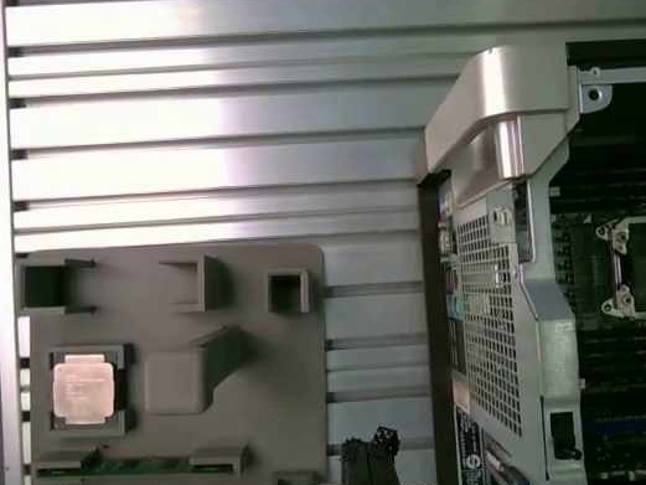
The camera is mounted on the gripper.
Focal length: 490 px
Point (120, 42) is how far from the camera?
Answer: Approximately 0.391 m
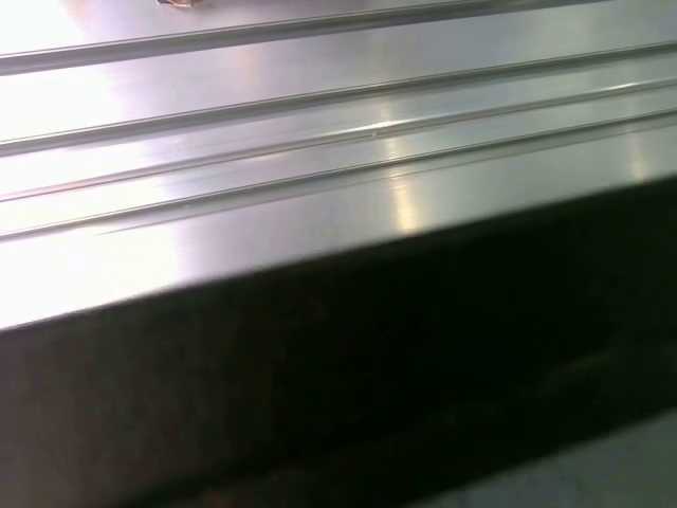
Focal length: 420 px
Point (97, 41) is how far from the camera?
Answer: Approximately 0.188 m
